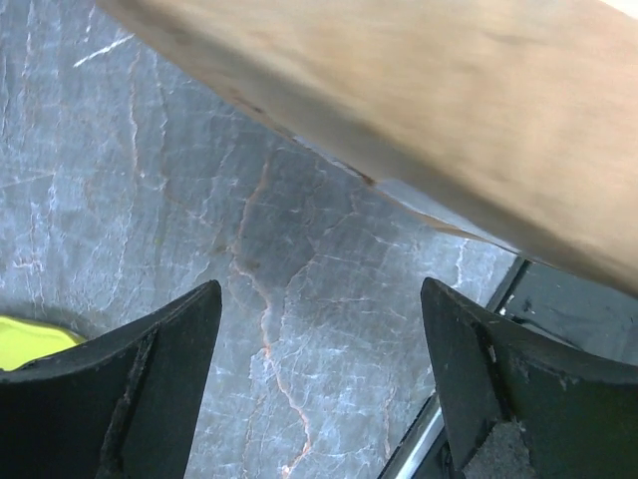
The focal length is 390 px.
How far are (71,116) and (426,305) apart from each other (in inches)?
10.84

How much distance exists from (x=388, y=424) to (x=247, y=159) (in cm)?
21.8

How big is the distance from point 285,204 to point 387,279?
89 mm

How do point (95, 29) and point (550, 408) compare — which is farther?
point (95, 29)

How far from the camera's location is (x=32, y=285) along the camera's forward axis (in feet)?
0.953

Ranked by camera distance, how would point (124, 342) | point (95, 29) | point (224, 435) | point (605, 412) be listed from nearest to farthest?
point (605, 412)
point (124, 342)
point (95, 29)
point (224, 435)

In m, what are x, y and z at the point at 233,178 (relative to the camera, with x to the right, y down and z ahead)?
(-0.063, -0.044, 0.272)

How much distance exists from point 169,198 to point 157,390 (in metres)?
0.206

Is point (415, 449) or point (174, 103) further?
point (415, 449)

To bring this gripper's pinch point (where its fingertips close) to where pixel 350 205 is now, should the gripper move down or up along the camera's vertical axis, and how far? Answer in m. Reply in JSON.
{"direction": "up", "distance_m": 0.043}

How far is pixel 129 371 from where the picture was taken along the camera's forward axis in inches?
3.18

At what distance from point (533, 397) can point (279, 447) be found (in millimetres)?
271

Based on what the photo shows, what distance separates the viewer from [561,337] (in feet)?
0.880

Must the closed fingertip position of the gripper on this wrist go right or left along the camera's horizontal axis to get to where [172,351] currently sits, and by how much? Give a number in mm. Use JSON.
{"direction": "left", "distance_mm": 39}

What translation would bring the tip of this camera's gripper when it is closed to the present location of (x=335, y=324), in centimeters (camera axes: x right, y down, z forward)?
(0.9, 4.2, 13.2)

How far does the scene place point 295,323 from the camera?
283 mm

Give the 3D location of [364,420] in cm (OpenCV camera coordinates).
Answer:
(2.9, 13.4, 29.0)

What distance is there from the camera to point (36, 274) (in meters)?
0.289

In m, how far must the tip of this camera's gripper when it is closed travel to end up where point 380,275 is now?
0.132

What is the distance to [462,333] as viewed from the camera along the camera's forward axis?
106 millimetres

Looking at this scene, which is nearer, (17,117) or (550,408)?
(550,408)

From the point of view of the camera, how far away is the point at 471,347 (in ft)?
0.325

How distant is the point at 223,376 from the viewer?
0.955ft

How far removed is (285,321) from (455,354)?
18.6 cm

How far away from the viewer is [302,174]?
0.883ft

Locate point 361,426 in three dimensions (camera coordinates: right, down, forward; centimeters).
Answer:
(2.7, 13.9, 29.0)

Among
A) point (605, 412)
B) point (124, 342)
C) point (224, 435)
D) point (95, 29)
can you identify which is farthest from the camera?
point (224, 435)
